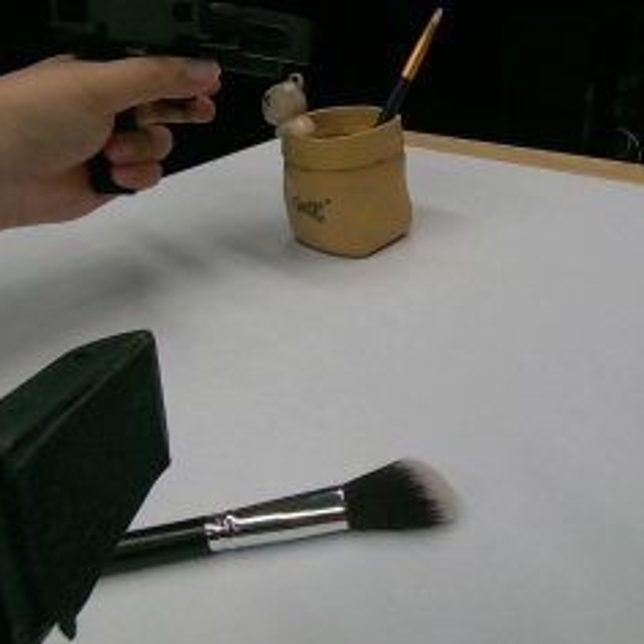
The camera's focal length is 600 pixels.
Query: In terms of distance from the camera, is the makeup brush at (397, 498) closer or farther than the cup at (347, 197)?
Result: closer
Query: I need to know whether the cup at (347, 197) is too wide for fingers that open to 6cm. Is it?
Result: yes
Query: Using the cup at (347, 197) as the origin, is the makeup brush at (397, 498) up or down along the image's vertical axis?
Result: down
